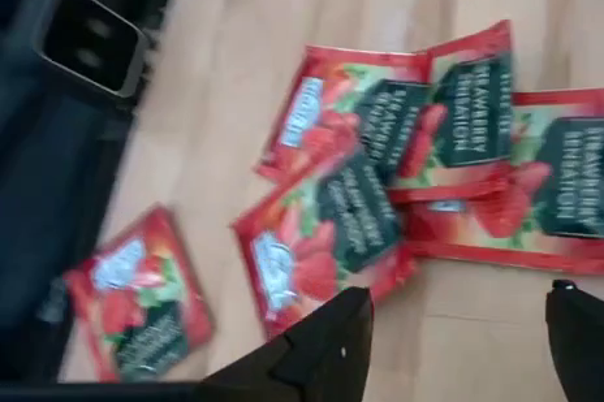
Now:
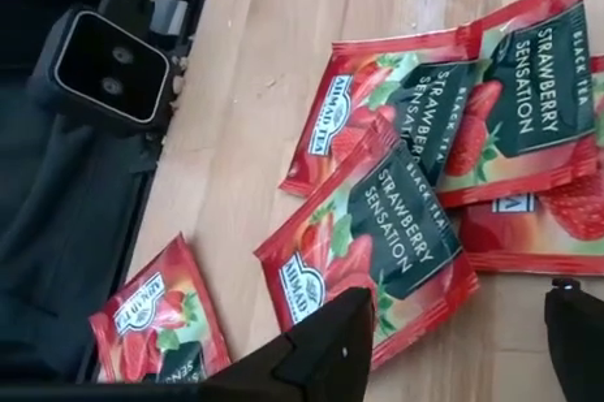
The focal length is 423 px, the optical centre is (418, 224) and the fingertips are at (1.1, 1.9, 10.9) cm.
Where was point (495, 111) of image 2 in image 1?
[438, 129]
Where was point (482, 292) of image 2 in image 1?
[418, 271]
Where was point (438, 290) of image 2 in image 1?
[384, 268]
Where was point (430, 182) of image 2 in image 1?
[382, 182]
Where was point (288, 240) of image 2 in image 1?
[260, 218]
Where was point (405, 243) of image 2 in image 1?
[360, 230]
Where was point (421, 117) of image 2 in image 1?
[379, 127]
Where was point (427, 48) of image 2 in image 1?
[388, 66]
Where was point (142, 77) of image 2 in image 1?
[116, 50]
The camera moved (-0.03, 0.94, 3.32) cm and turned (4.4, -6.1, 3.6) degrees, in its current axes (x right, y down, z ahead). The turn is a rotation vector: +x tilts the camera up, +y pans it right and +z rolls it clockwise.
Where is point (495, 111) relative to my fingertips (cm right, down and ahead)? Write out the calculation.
Match in image 1: (438, 129)
Lens distortion: small
Without the rotation = (438, 129) rotated by (-4.4, 6.1, -3.6) degrees = (478, 159)
Shift in y = 159 - 111 = 48 px
Pixels from centre = 159 - 224 = -65 px
Depth = (focal length * move down - pixels from centre * move ahead) / shift = (423 * 0.94 - (-65) * 3.32) / 48 = (397.62 - (-215.8)) / 48 = 613.42 / 48 = 12.8 cm
Right of the camera = (x - centre x) * depth / focal length = (495 - 418) * 12.8 / 423 = 2.3 cm
Down from the camera = (y - centre y) * depth / focal length = (111 - 224) * 12.8 / 423 = -3.4 cm
From the fingertips = (right, down, depth) - fingertips = (2.3, -3.4, 12.8) - (1.1, 1.9, 10.9) = (1.2, -5.3, 1.9) cm
Between the fingers? no
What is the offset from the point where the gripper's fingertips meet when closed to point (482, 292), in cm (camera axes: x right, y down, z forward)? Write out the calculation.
Match in image 1: (418, 271)
Lens distortion: small
Without the rotation = (418, 271) rotated by (-4.4, 6.1, -3.6) degrees = (468, 303)
Shift in x = 468 - 482 = -14 px
Pixels from centre = 468 - 418 = 50 px
Depth = (focal length * move right - pixels from centre * move ahead) / shift = (423 * (-0.03) - 50 * 3.32) / (-14) = (-12.69 - 166) / (-14) = -178.69 / (-14) = 12.8 cm
Right of the camera = (x - centre x) * depth / focal length = (482 - 418) * 12.8 / 423 = 1.9 cm
Down from the camera = (y - centre y) * depth / focal length = (292 - 224) * 12.8 / 423 = 2.1 cm
From the fingertips = (right, down, depth) - fingertips = (1.9, 2.1, 12.8) - (1.1, 1.9, 10.9) = (0.8, 0.2, 1.9) cm
Between the fingers? no
